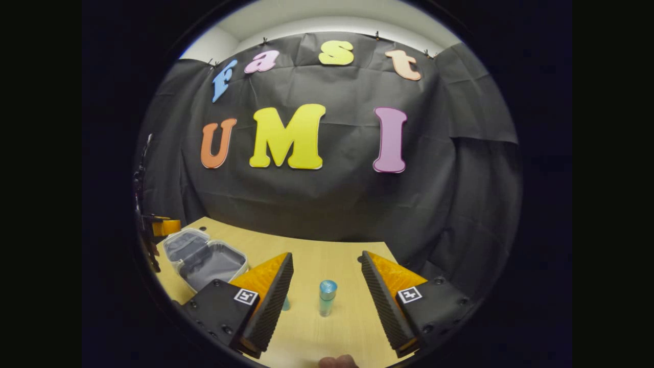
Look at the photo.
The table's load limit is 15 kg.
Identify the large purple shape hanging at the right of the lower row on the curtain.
It is a letter I.
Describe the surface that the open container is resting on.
It is resting on a light wood-coloured table.
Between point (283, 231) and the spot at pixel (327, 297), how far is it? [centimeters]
56.5 cm.
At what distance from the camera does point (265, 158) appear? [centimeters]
74.1 cm.
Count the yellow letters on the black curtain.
There are two yellow letters on the curtain.
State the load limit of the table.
The table's load limit is 15 kg.
